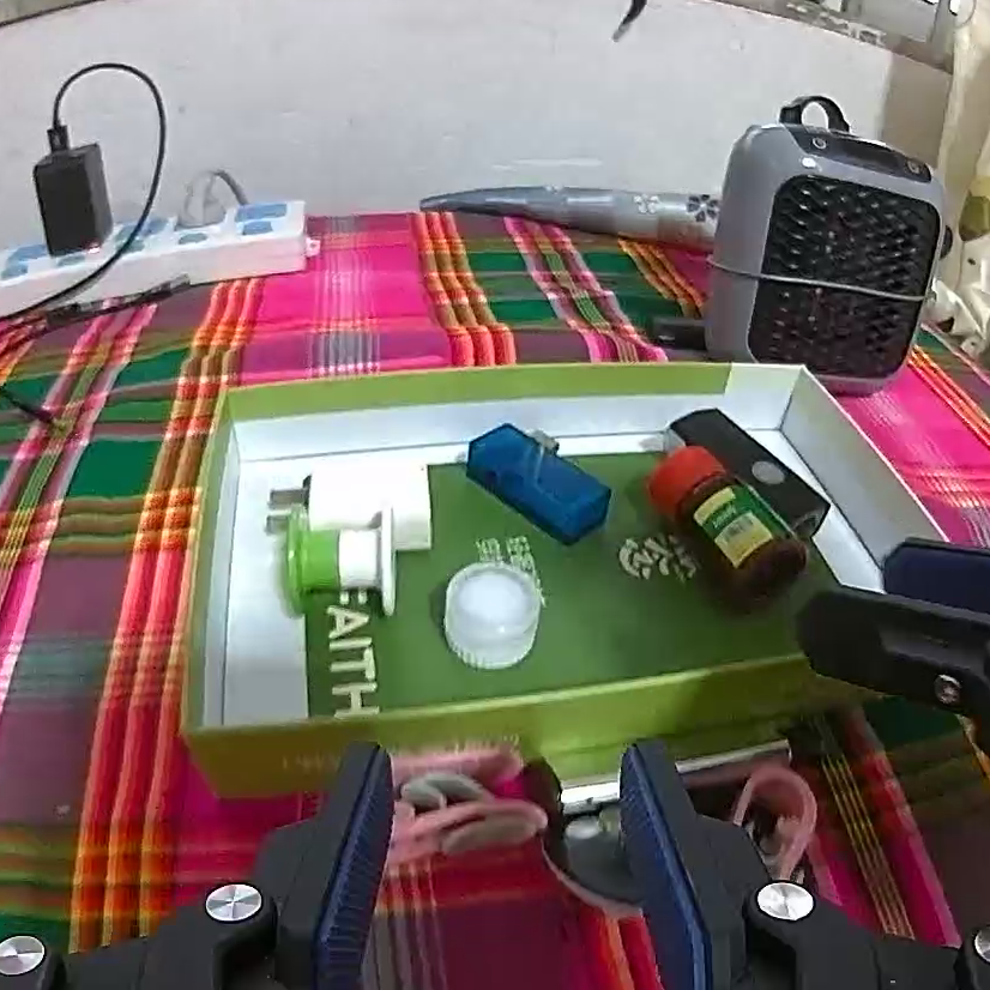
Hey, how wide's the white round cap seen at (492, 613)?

2.6 cm

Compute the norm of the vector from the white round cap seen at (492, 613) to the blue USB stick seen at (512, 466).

7.1 cm

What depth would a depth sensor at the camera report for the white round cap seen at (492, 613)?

20.6 cm

